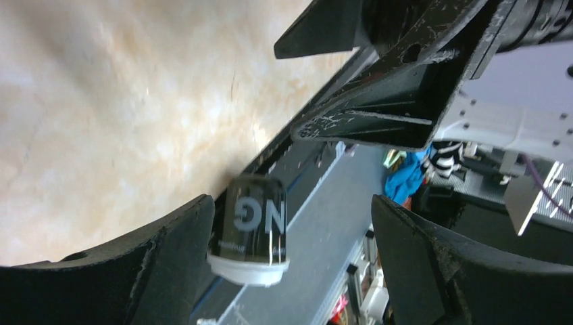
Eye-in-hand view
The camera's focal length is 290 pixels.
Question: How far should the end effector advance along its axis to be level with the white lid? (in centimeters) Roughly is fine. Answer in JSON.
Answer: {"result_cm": 2}

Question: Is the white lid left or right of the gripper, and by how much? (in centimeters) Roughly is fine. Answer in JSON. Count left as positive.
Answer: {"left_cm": 4}

